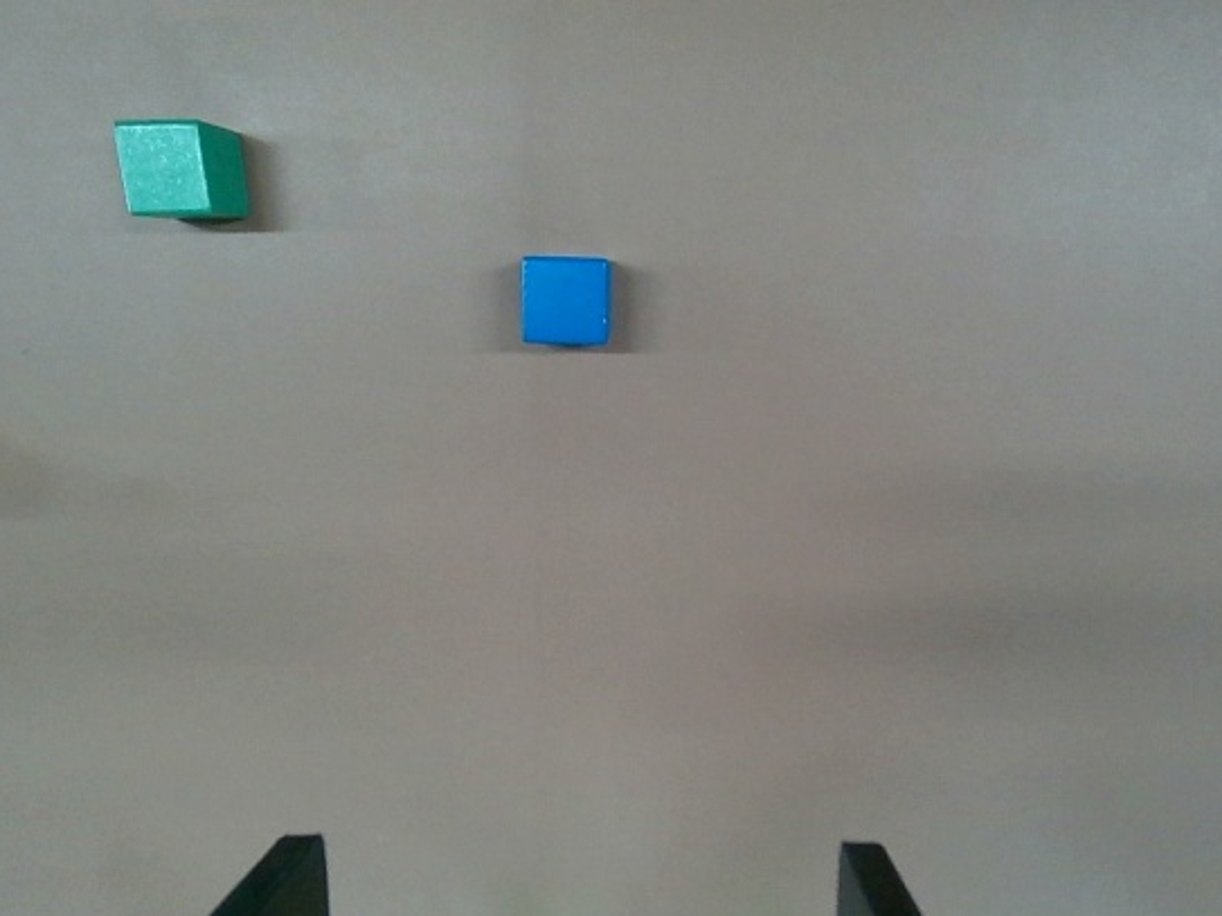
gripper opening for the blue block at <565, 291>: 52 mm
distance camera to the green cube: 489 mm
